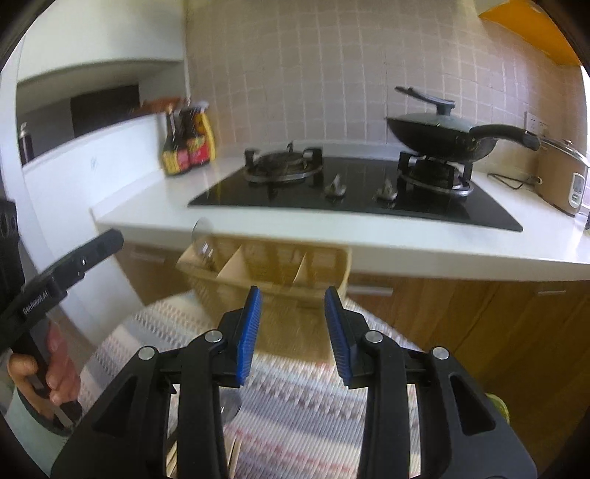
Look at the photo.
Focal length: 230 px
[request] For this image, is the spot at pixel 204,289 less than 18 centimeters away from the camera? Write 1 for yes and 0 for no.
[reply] 0
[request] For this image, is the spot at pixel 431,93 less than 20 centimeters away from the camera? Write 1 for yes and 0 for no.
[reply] 0
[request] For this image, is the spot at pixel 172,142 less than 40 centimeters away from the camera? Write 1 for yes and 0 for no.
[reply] 0
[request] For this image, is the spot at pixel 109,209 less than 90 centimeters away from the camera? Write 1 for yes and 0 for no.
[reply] 1
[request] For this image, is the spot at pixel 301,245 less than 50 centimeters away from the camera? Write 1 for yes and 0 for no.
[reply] 1
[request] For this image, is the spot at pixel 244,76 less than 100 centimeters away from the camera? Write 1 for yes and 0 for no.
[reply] 1
